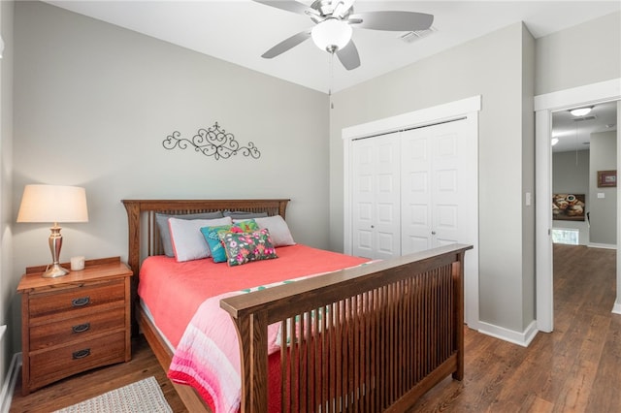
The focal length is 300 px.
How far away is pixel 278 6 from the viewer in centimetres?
177

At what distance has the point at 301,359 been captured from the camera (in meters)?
1.17

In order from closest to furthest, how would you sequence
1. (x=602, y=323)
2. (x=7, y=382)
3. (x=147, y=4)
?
(x=7, y=382) < (x=147, y=4) < (x=602, y=323)

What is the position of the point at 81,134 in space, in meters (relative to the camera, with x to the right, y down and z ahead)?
(-1.88, -0.59, 2.49)

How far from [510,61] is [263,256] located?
106 inches

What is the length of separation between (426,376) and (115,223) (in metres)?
2.65

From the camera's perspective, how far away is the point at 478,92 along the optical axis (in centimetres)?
281

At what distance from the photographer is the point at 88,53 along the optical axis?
252 centimetres

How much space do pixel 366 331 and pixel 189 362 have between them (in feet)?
2.72

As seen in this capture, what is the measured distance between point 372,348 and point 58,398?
1.99 m

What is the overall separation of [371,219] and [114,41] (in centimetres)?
318

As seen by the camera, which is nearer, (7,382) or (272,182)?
(7,382)

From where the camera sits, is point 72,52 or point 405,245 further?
point 405,245

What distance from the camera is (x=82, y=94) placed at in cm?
250

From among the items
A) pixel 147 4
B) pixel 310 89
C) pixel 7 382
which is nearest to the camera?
pixel 7 382

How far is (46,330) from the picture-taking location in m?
1.97

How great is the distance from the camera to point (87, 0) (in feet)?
7.61

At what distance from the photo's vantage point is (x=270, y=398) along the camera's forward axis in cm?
111

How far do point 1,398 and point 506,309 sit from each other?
3.62m

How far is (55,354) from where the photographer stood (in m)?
2.01

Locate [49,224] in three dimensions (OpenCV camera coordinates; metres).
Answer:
(-2.02, 0.14, 2.35)

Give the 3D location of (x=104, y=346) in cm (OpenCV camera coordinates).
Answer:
(-149, 101, 219)
